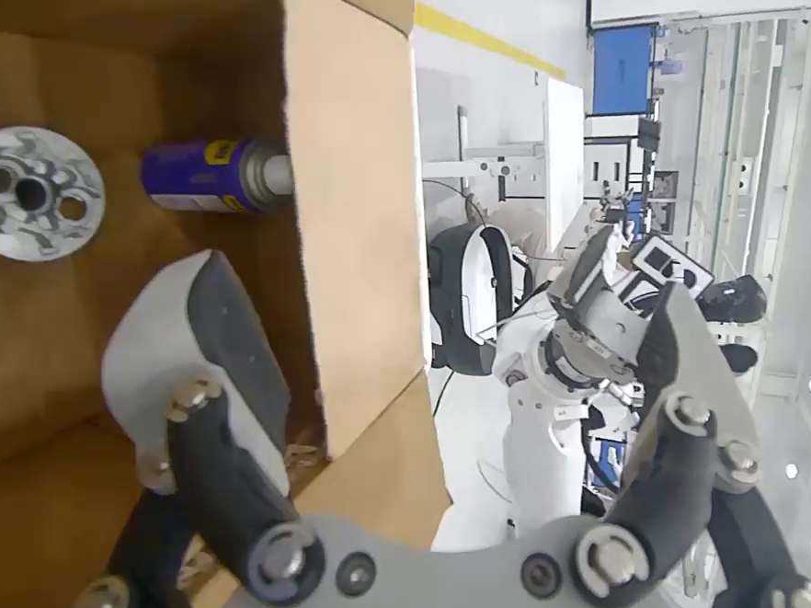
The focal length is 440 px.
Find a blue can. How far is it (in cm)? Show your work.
Location: (208, 177)
Endpoints: (216, 141), (216, 212)
Span in the image = 212 − 141 = 71 px
Actual span ≈ 4.1 cm
Distance = focal length × actual span ÷ span in the image = 440 × 4.1 ÷ 71 = 25.4 cm
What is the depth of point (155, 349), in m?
0.075
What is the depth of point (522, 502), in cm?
45.1
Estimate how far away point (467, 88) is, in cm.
259.7
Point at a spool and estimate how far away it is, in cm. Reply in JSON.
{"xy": [19, 204], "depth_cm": 18.7}
